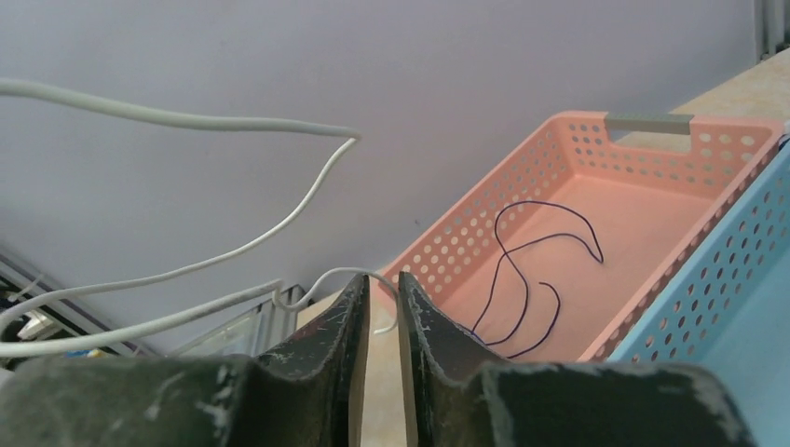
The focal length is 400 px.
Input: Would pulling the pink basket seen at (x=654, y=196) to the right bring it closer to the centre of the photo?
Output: no
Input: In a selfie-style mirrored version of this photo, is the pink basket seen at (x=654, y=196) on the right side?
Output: no
